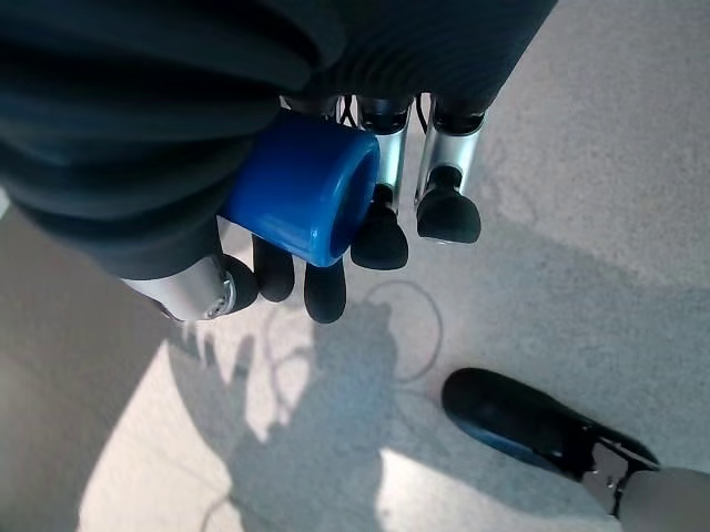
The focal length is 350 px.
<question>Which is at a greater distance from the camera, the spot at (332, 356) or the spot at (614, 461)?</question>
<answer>Looks like the spot at (332, 356).</answer>
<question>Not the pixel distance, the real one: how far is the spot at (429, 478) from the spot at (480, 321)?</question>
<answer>About 18.0 cm, straight-line.</answer>
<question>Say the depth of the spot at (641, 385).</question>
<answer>The depth is 37.2 cm.</answer>
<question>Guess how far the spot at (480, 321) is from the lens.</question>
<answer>It's roughly 40.4 cm from the lens.</answer>
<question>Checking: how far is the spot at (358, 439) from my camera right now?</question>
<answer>It's roughly 39.1 cm from the lens.</answer>
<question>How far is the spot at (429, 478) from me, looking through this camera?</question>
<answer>Depth: 37.7 cm.</answer>
